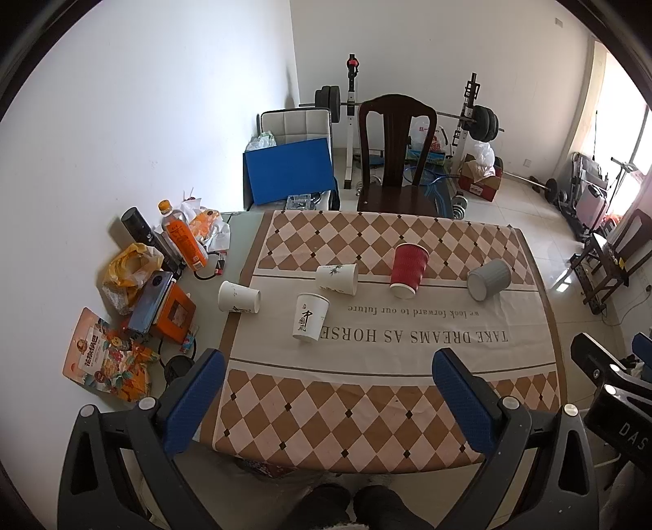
The Euclidean distance from the spot at (x=120, y=207) to the red cup at (x=408, y=270) measures 0.718 meters.
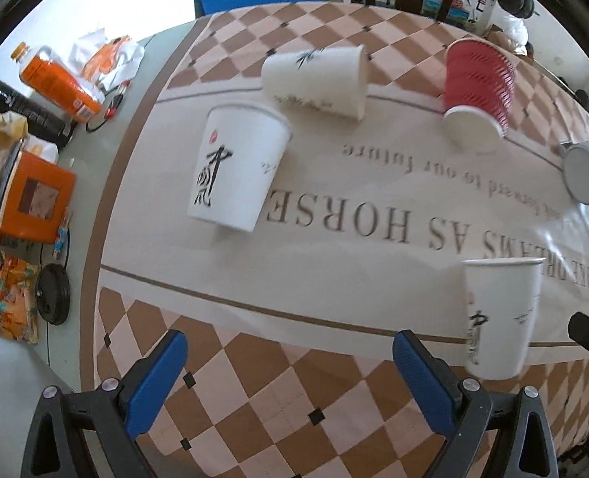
The Euclidean distance from the spot at (x=245, y=140) to the printed cloth at (x=368, y=268) measures 0.133 meters.
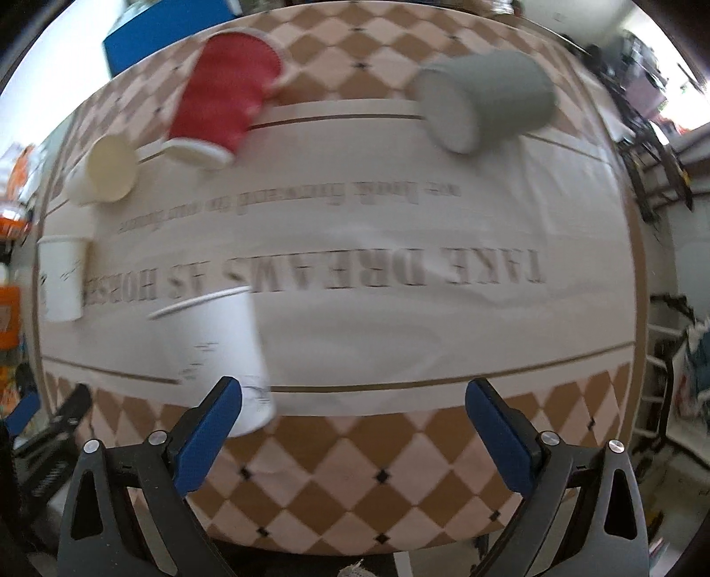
The Euclidean distance from the spot at (x=399, y=297) to the grey cup at (x=483, y=102) measures 0.154 meters.
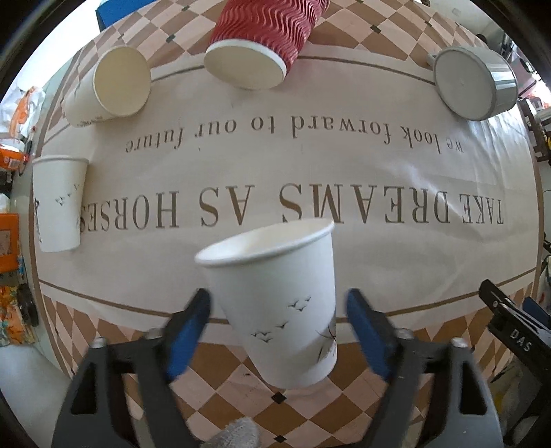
The Euclidean distance from the lettered cloth at (x=378, y=241) to the counter at (x=344, y=407) measures 0.169 meters.
